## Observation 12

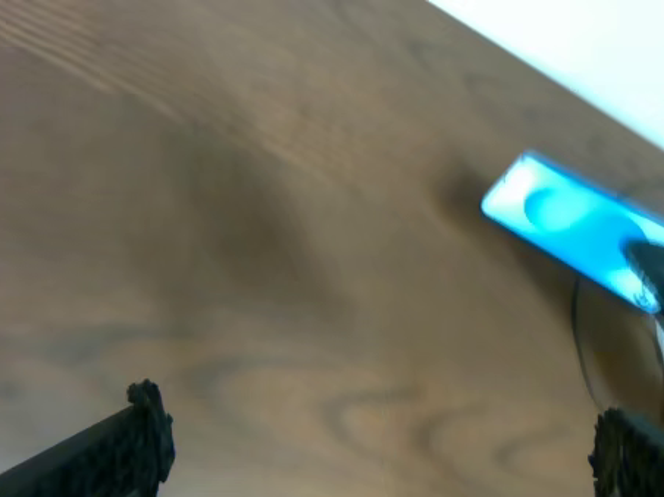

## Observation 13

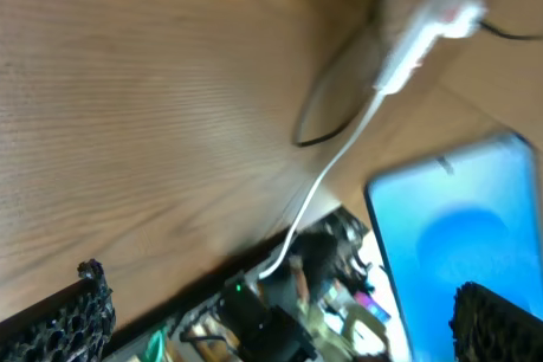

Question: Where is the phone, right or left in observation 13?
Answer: Right.

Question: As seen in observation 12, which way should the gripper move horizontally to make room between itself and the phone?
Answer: Left.

